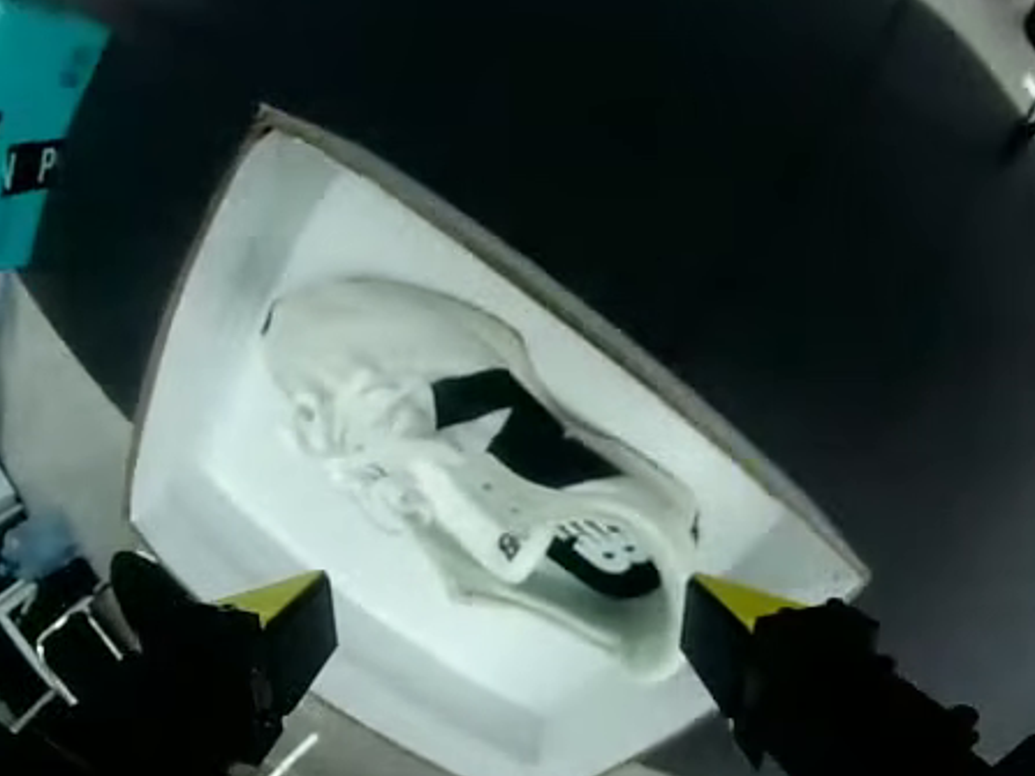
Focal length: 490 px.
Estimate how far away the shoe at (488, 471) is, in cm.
24.6
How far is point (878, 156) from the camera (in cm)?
22.2
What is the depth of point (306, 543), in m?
0.347
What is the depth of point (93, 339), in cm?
34.6
